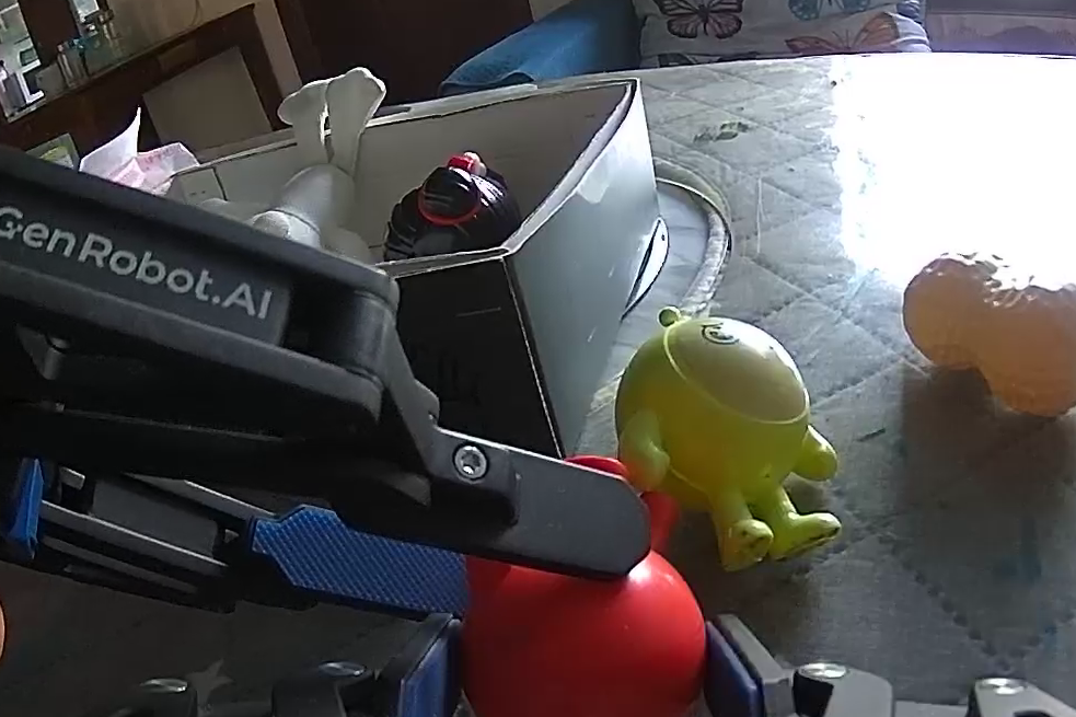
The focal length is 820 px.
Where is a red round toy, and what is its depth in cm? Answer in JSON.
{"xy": [583, 674], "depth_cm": 12.2}
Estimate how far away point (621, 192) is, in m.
0.290
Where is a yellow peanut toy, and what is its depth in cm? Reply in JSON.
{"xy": [712, 397], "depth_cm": 18.4}
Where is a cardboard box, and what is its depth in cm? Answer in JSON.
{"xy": [511, 328], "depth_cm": 21.2}
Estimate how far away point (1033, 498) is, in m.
0.192
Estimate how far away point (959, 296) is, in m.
0.215
